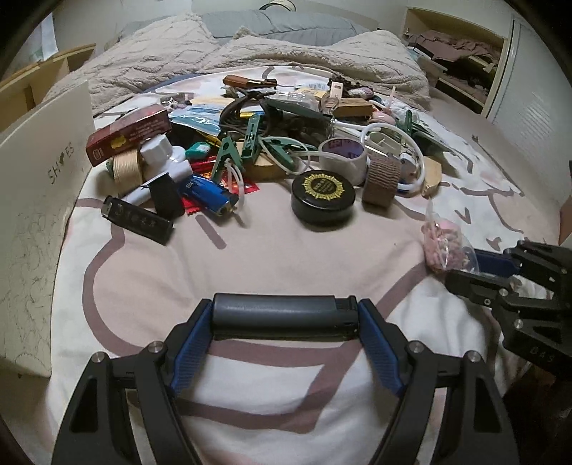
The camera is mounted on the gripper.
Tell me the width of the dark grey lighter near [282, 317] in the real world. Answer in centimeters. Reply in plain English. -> Edge to edge, the dark grey lighter near [282, 317] spans 2.3 centimeters.
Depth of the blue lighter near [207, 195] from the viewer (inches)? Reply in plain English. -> The range from the camera to the blue lighter near [207, 195] is 6.1 inches.
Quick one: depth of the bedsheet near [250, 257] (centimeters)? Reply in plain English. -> The estimated depth of the bedsheet near [250, 257] from the camera is 13.7 centimeters.
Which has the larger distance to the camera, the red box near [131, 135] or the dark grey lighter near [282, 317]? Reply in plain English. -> Between the red box near [131, 135] and the dark grey lighter near [282, 317], the object deeper in the scene is the red box.
